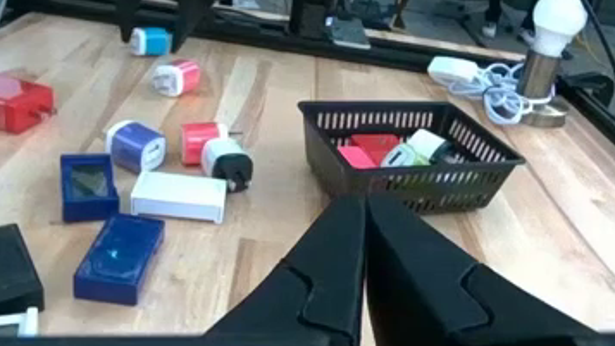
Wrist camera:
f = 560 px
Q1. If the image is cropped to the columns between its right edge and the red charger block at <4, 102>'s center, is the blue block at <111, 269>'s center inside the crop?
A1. Yes

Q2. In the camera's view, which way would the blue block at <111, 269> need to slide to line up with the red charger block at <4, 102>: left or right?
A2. Left

